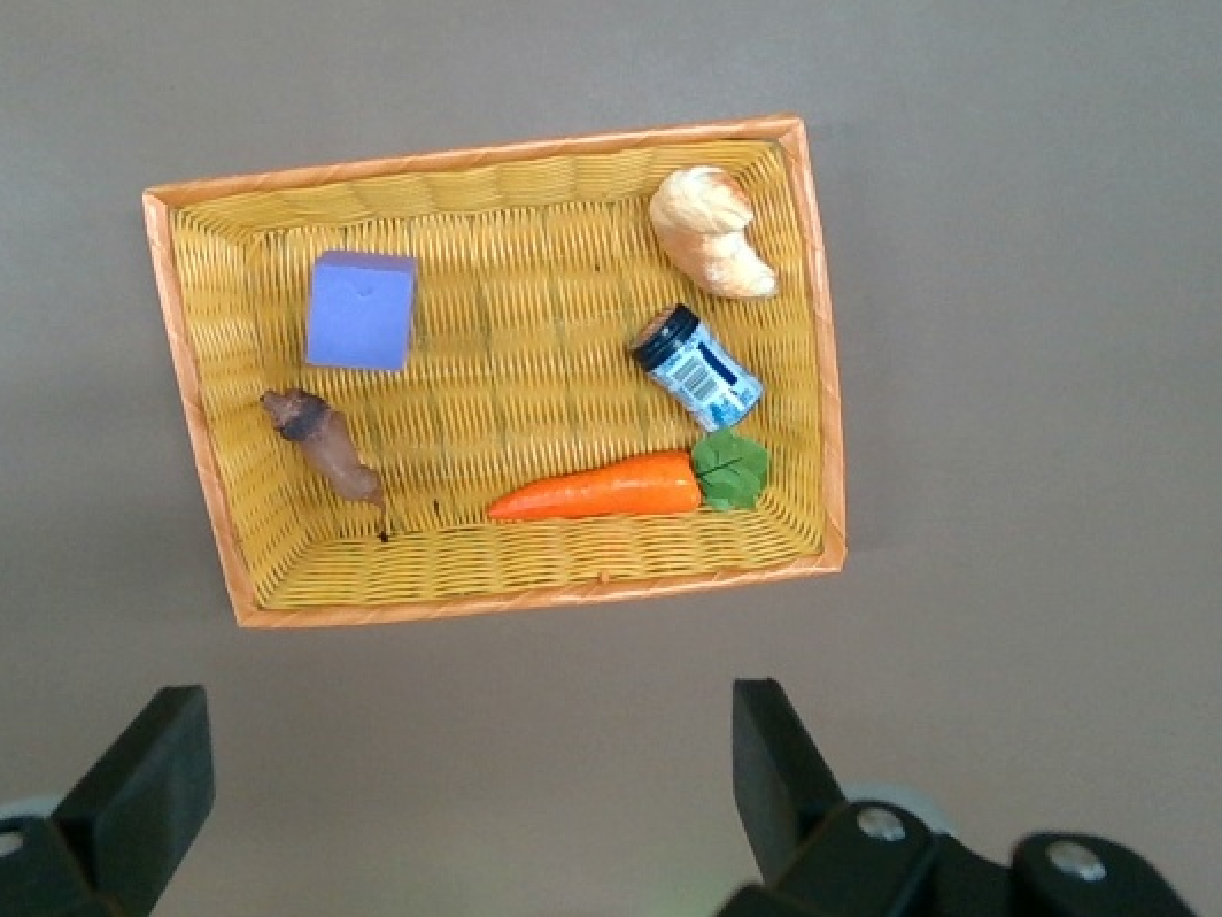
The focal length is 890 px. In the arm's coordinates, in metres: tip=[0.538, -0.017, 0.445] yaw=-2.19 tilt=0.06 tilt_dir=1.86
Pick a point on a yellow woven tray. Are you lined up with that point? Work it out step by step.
Yellow woven tray: at (520, 389)
Where the gripper would land: (534, 353)
Error right in the image: about -0.010 m
Error up in the image: about -0.026 m
Image right, in the arm's axes = (cos(yaw), sin(yaw)) = (cos(-2.19), sin(-2.19)) = (-0.580, -0.814)
Image up, in the arm's axes = (-sin(yaw), cos(yaw)) = (0.814, -0.580)
Move = error right * image right + error up * image up = -0.010 * (-0.580, -0.814) + (-0.026) * (0.814, -0.580) = (-0.015, 0.023) m
New position = tip + move = (0.538, -0.017) + (-0.015, 0.023) = (0.523, 0.006) m
Distance to move = sqrt((-0.015)^2 + 0.023^2) = 0.027 m
Lined up (within 0.02 m)? 0.027 >= 0.02, so no
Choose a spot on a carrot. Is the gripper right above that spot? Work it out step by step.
Carrot: at (644, 483)
Where the gripper would land: (534, 353)
Error right in the image: about 0.071 m
Error up in the image: about -0.083 m
Image right, in the arm's axes = (cos(yaw), sin(yaw)) = (cos(-2.19), sin(-2.19)) = (-0.580, -0.814)
Image up, in the arm's axes = (-sin(yaw), cos(yaw)) = (0.814, -0.580)
Move = error right * image right + error up * image up = 0.071 * (-0.580, -0.814) + (-0.083) * (0.814, -0.580) = (-0.109, -0.010) m
New position = tip + move = (0.538, -0.017) + (-0.109, -0.010) = (0.429, -0.027) m
Distance to move = sqrt((-0.109)^2 + (-0.010)^2) = 0.109 m
Lined up (within 0.02 m)? 0.109 >= 0.02, so no
